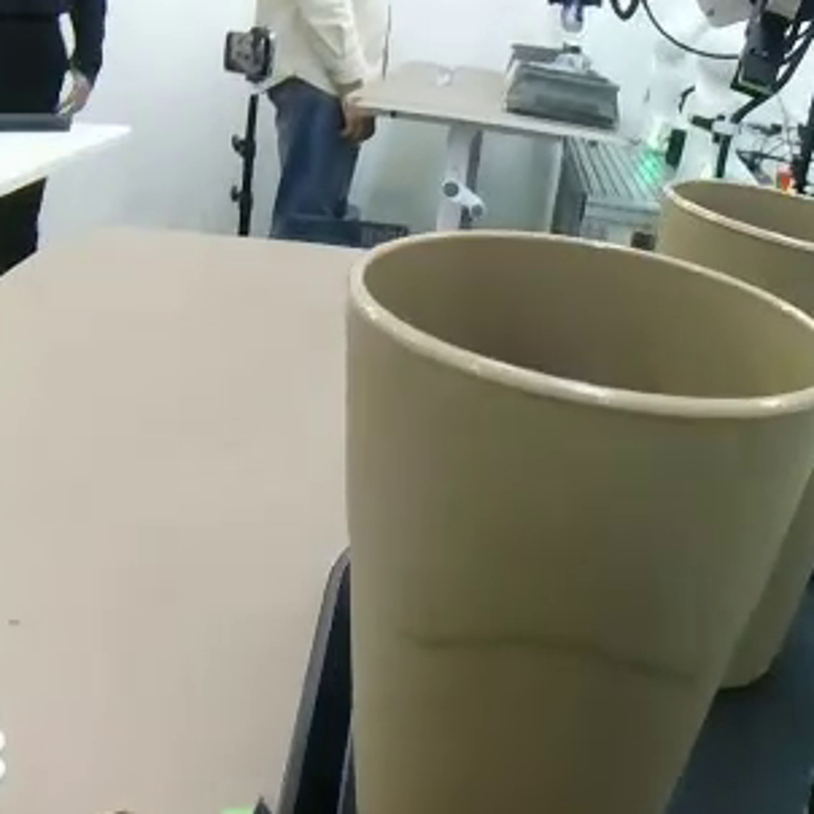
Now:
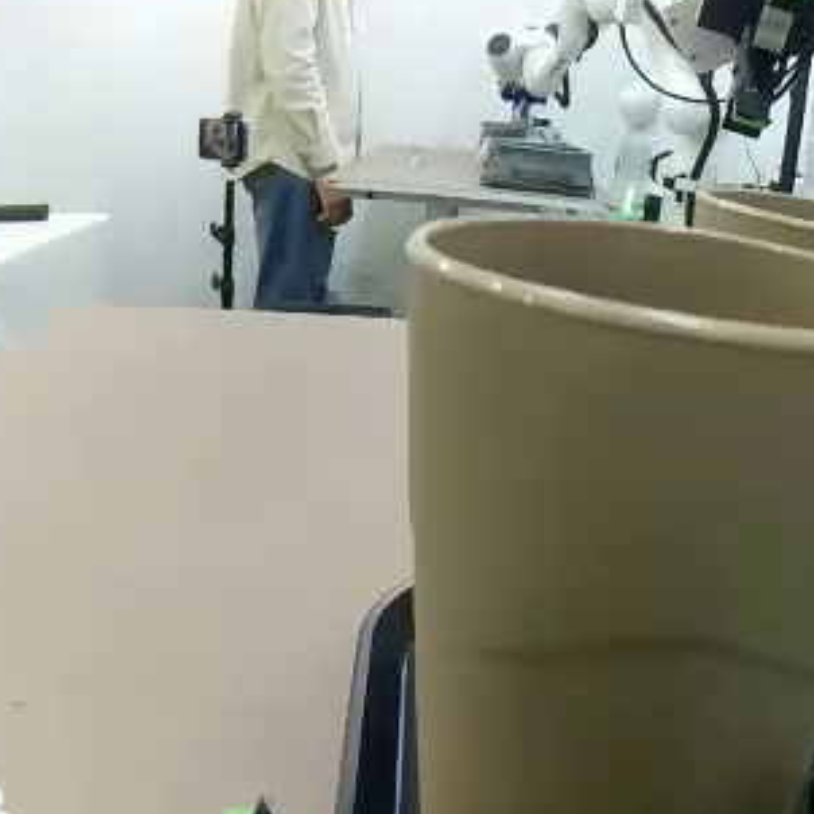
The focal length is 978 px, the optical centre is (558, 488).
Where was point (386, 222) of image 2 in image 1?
[409, 140]
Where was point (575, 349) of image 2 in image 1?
[478, 400]
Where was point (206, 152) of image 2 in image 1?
[231, 65]
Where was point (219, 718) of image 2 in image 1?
[198, 649]
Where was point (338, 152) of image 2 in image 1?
[364, 68]
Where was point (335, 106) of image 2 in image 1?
[364, 23]
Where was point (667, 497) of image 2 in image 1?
[552, 527]
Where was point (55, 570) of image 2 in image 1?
[55, 498]
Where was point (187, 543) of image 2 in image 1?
[181, 476]
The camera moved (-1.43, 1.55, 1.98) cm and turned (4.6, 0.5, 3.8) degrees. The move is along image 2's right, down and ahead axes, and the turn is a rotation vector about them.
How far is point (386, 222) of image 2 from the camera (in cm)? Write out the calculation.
Match in image 1: (409, 140)
Lens distortion: too large to triangulate
Depth ~ 265.6 cm
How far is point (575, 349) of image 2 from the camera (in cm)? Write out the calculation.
Match in image 1: (478, 400)
Lens distortion: small
Corrected for the turn = (478, 400) rotated by (-4.6, -0.5, -3.8) degrees = (467, 484)
Parallax in y = 484 - 349 = 135 px
Pixels from centre = 484 - 488 = -4 px
Depth = (focal length * move down - pixels from centre * move ahead) / parallax = (978 * 1.55 - (-4) * 1.98) / 135 = (1515.9 - (-7.92)) / 135 = 1523.82 / 135 = 11.3 cm
